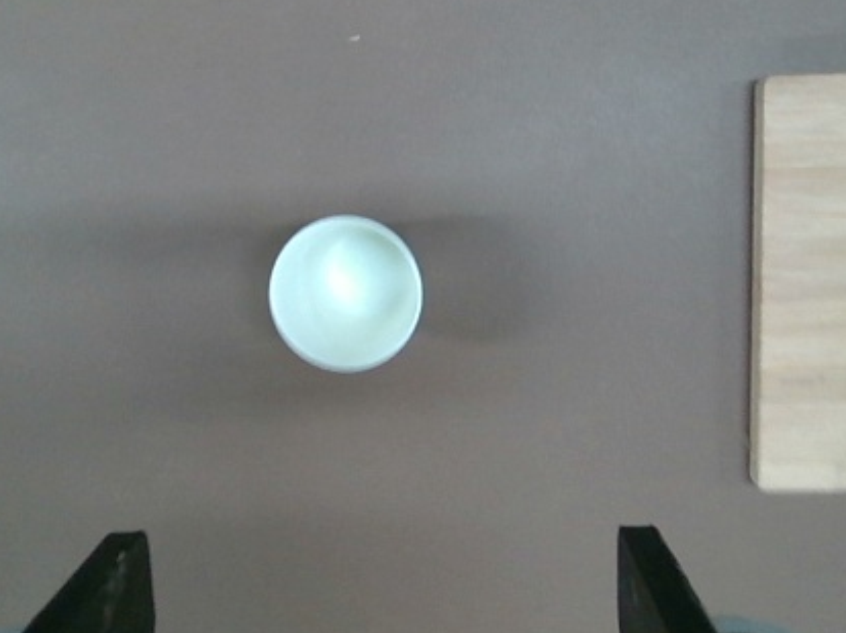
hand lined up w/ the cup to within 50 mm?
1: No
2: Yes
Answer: 2
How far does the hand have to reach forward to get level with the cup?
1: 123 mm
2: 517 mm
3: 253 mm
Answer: 3
